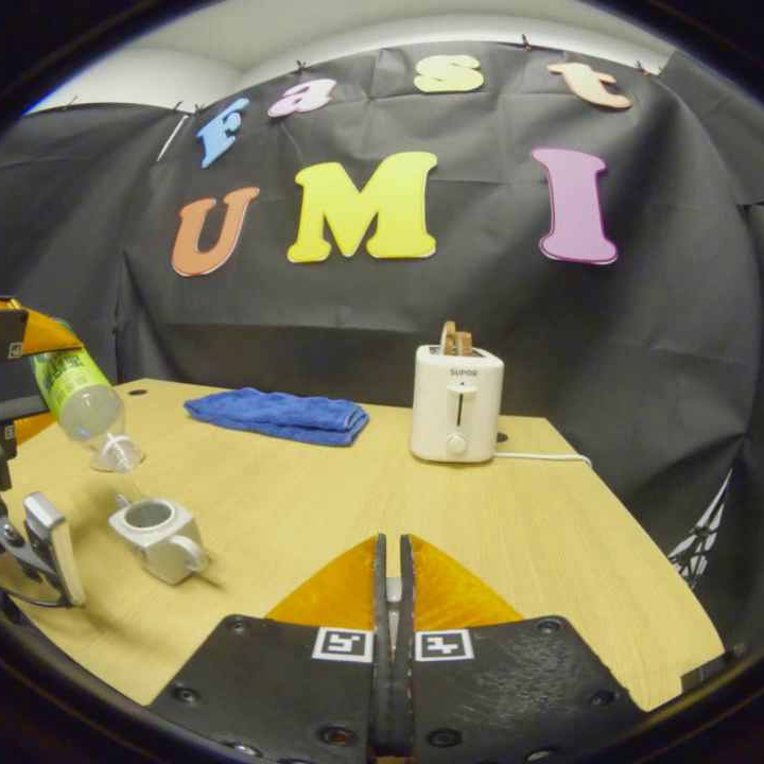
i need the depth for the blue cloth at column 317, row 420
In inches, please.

about 22.7 inches

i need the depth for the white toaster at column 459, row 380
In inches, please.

about 17.8 inches

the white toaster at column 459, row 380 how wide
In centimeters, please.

about 12.3 centimeters

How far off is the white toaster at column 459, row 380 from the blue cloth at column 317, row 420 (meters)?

about 0.267 meters

